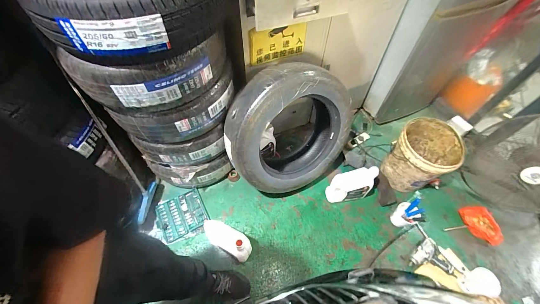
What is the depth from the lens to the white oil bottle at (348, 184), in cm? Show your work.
Edges: (325, 189), (378, 175)
Physical size parallel to the image plane ~ 31.6 cm
Apparent size = sqrt((378 - 325)**2 + (189 - 175)**2) = 55 px
Focal length ~ 240 px
Depth = focal length * physical size / apparent size = 240 * 31.6 / 55 = 137.9 cm
